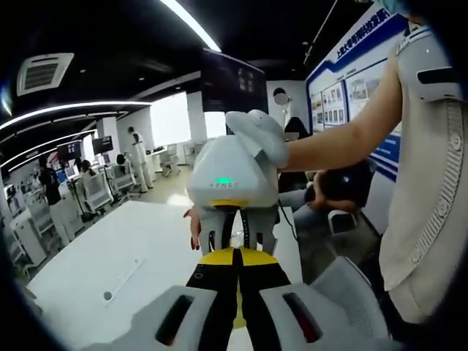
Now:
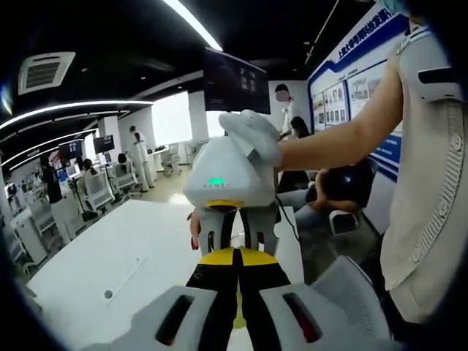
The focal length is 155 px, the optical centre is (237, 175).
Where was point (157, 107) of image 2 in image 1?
[155, 107]
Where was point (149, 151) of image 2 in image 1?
[148, 152]
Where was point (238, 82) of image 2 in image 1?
[235, 82]
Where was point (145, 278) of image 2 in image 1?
[145, 279]
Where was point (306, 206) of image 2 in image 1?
[305, 206]
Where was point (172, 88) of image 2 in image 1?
[170, 88]
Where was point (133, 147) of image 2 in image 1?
[132, 148]
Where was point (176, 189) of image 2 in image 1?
[175, 190]
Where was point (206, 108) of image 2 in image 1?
[204, 109]
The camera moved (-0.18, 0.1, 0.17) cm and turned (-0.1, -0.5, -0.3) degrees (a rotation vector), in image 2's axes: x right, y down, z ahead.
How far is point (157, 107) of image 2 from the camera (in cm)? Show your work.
Match in image 1: (155, 107)
Lens distortion: too large to triangulate
Depth ≈ 479.1 cm
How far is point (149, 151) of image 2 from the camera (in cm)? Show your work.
Match in image 1: (148, 152)
Lens distortion: too large to triangulate
Depth ≈ 410.8 cm
